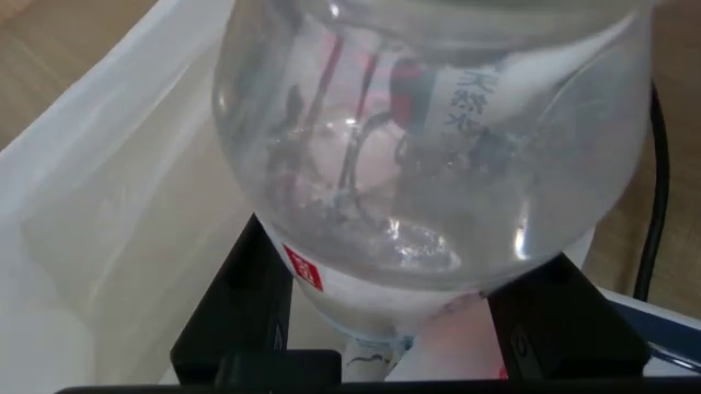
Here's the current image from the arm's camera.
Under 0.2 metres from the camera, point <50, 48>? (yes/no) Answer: No.
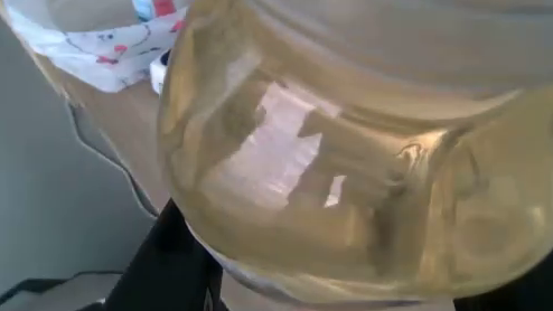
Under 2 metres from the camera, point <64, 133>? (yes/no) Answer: Yes.
